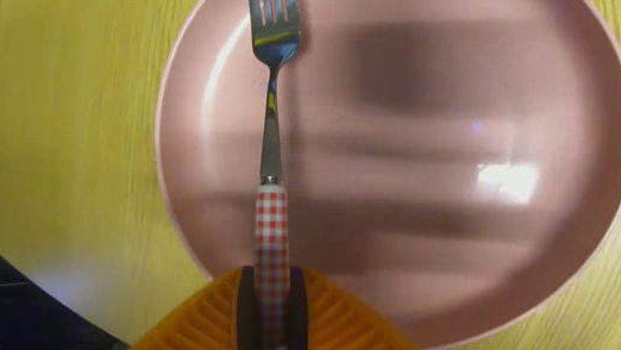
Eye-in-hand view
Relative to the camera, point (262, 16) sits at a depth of 16.6cm.
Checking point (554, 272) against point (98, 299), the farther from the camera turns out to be point (98, 299).
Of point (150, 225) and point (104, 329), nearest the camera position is point (150, 225).
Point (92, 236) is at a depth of 26.2cm.
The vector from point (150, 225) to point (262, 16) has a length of 16.3cm.
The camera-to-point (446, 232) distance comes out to 16.7cm.
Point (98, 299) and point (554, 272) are 31.0cm apart.
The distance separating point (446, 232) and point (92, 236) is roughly 24.5cm.
